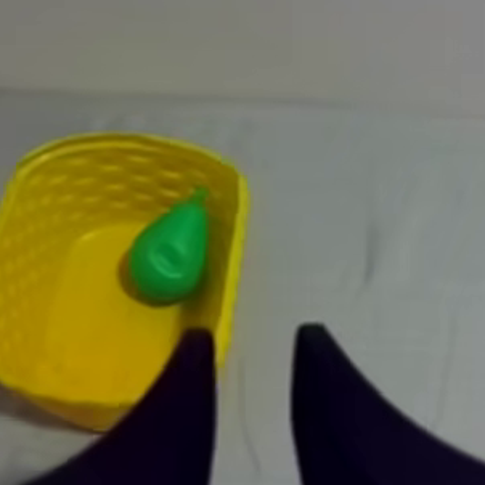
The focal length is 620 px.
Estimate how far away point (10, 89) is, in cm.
70.8
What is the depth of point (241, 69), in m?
0.671
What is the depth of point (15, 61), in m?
0.677
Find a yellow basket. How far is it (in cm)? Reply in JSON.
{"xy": [29, 264], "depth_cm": 51.1}
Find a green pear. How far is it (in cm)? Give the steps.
Pixel: (169, 251)
Endpoints: (167, 211), (167, 304)
Size in the image = 304 - 211 = 93 px
Actual size ≈ 8.0 cm
Depth = focal length · actual size / size in the image = 620 · 8.0 / 93 = 53.3 cm
